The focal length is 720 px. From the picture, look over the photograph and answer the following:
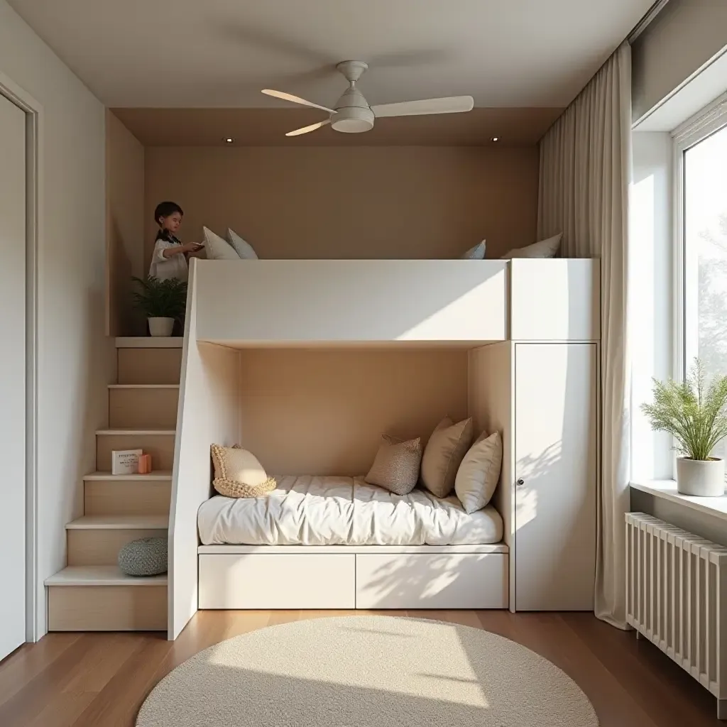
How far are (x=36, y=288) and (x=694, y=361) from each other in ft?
10.1

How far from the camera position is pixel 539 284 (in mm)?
3678

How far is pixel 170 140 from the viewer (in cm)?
473

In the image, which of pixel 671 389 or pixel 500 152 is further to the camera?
pixel 500 152

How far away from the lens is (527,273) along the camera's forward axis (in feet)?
12.1

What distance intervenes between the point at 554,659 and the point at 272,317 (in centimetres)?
204

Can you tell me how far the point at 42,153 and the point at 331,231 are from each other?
2009mm

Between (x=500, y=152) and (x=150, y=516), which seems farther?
(x=500, y=152)

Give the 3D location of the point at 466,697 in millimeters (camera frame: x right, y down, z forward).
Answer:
(377, 1218, 2633)

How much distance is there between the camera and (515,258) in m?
3.71

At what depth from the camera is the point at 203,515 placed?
145 inches

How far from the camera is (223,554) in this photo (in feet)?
12.1

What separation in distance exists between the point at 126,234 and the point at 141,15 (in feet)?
5.57

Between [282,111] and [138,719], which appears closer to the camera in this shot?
[138,719]

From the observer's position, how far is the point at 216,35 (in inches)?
128

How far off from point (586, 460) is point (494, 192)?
207 cm

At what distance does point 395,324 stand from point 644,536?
4.97 feet

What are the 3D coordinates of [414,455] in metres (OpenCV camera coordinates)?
(0.30, 0.54, 4.21)

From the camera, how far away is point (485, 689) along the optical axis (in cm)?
270

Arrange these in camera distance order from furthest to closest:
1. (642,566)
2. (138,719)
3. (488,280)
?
(488,280) → (642,566) → (138,719)

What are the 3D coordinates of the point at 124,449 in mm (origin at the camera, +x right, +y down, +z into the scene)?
(-1322, 477, 3996)

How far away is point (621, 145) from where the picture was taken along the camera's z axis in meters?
3.43

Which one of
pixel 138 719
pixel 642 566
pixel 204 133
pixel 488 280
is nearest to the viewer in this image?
pixel 138 719
